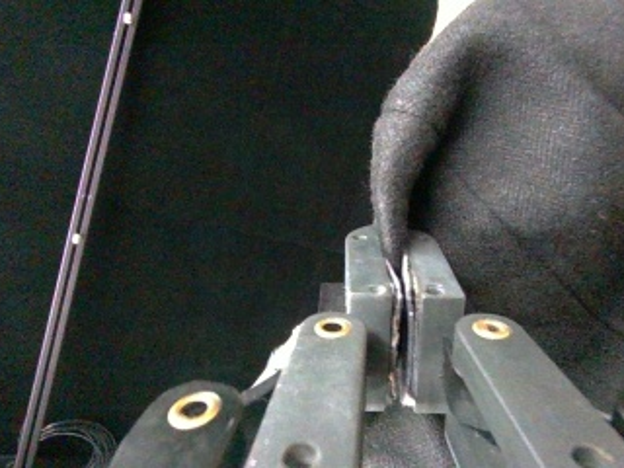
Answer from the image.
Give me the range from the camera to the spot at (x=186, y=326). approximately 125.8 centimeters
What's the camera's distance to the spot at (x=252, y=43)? approximately 109.4 centimeters
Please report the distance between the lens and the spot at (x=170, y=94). approximately 107.4 centimeters
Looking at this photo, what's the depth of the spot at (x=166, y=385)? approximately 129.8 centimeters
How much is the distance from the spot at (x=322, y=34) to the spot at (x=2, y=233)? approximately 91.8 centimeters
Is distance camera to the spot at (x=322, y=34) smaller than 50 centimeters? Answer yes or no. no
